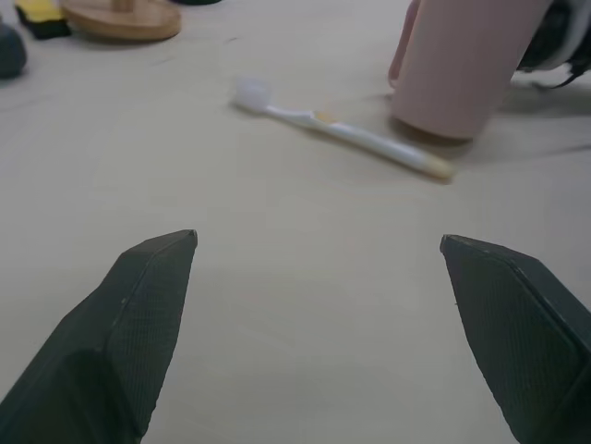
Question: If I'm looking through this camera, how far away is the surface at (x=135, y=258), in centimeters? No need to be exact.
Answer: Approximately 7 centimeters.

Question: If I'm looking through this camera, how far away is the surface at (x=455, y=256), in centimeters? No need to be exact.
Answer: Approximately 10 centimeters.

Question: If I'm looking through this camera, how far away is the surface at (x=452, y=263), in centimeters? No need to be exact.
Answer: Approximately 10 centimeters.

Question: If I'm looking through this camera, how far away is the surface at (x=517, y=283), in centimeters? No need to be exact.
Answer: Approximately 7 centimeters.

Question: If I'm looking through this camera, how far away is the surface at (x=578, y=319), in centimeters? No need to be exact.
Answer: Approximately 6 centimeters.

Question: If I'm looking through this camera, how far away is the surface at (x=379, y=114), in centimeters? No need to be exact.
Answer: Approximately 30 centimeters.

